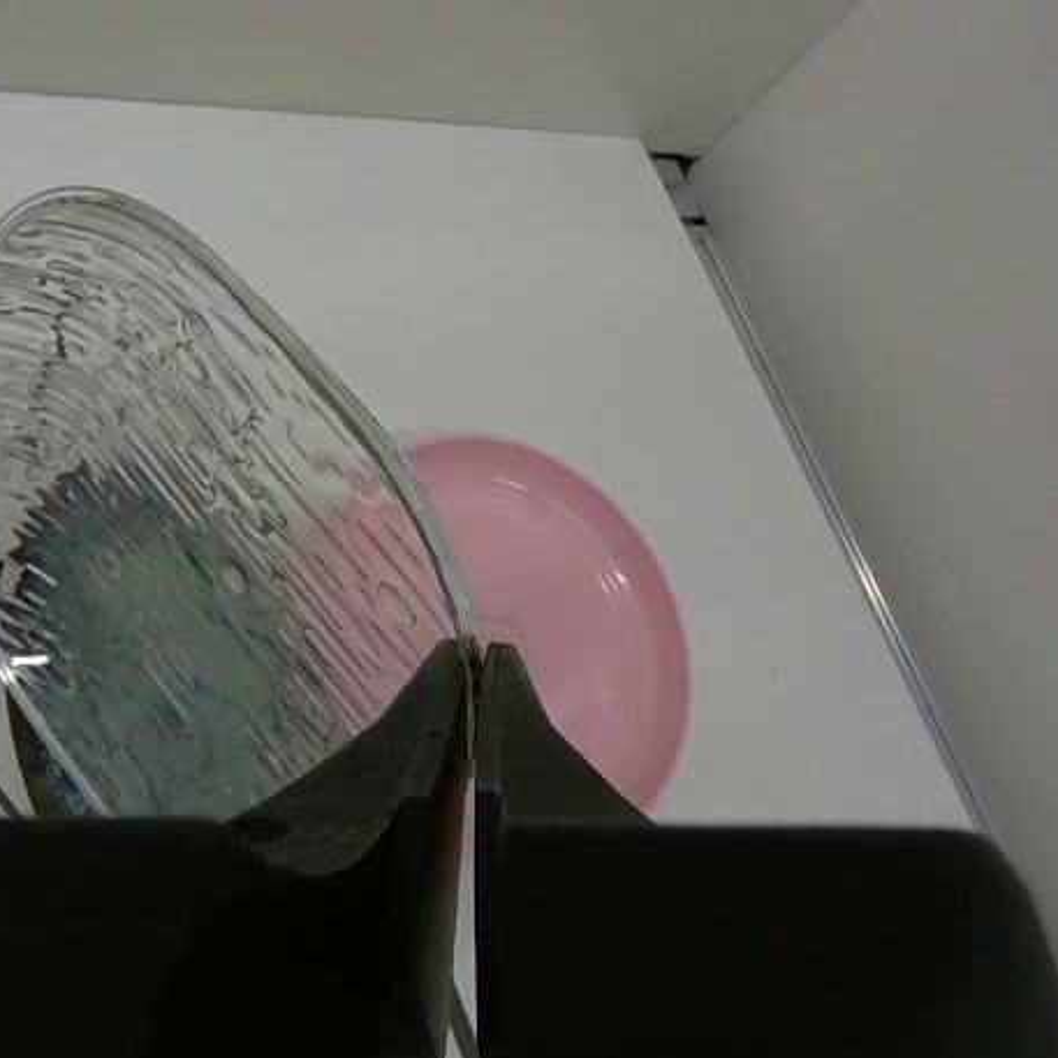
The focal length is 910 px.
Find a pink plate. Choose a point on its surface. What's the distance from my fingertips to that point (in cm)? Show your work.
Where the fingertips would meet: pixel (475, 665), depth ≈ 14.9 cm
Pink plate: pixel (566, 577), depth ≈ 46.0 cm
Forward = object depth - fingertip depth = 46.0 - 14.9 = 31.1 cm
Right of the fingertips ≈ 3.3 cm
Down from the fingertips ≈ -0.5 cm
Total distance = sqrt(forward^2 + right^2 + down^2) = sqrt(31.1^2 + 3.3^2 + (-0.5)^2) = 31.3 cm
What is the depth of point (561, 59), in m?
0.532
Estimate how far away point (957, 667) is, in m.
0.631
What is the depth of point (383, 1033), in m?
0.063
